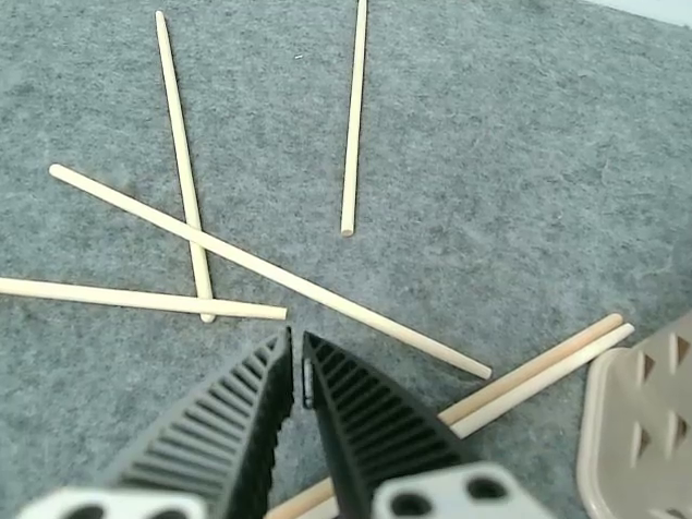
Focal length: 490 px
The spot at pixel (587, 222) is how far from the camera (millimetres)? 242
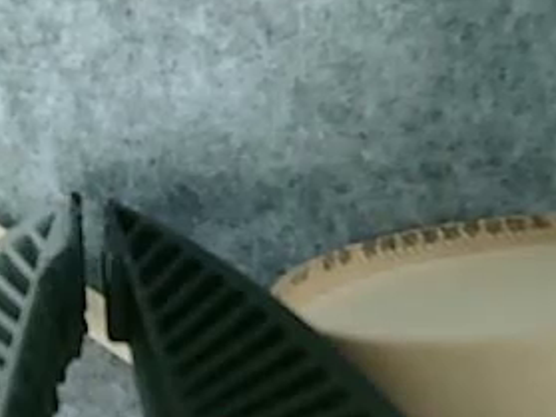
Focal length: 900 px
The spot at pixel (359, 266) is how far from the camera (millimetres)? 126
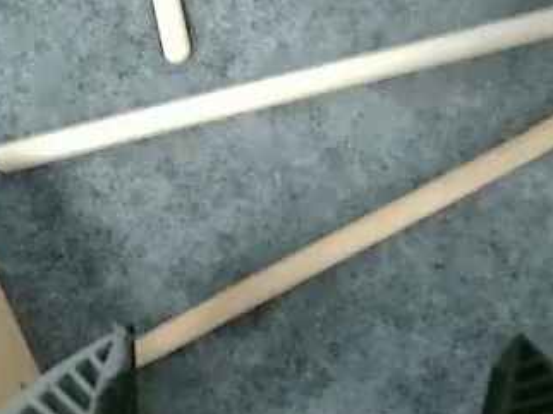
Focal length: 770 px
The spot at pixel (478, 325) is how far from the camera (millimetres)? 166
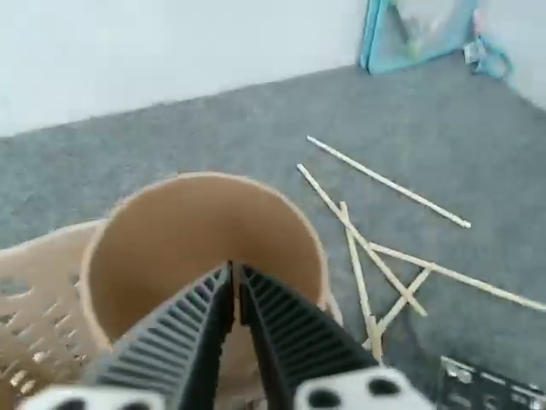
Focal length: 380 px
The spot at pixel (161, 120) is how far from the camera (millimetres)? 433
